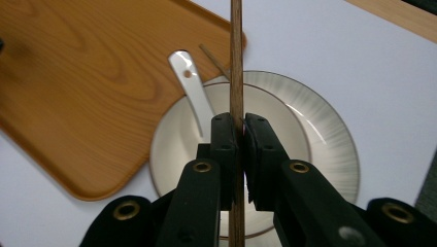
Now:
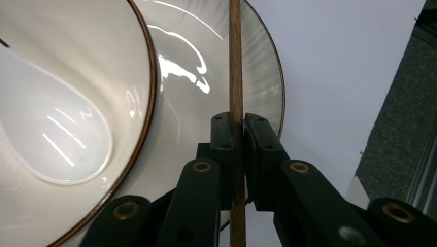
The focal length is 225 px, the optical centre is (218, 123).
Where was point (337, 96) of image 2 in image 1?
[388, 170]
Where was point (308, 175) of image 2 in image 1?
on the gripper
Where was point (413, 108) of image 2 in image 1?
out of view
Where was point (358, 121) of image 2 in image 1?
[405, 191]
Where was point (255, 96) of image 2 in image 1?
[336, 164]
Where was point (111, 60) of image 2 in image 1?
hidden
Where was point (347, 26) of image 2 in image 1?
[393, 122]
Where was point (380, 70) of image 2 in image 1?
[420, 156]
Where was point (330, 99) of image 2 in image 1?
[383, 172]
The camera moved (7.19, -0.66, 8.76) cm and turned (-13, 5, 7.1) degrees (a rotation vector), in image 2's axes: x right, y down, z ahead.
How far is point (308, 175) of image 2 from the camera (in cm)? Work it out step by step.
Same point in image 1: it moves with the camera, so can't triangulate
Depth by eye ≈ 6.7 cm
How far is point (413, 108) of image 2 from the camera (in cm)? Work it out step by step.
Same point in image 1: out of view, so can't triangulate
Depth by eye ≈ 86.4 cm
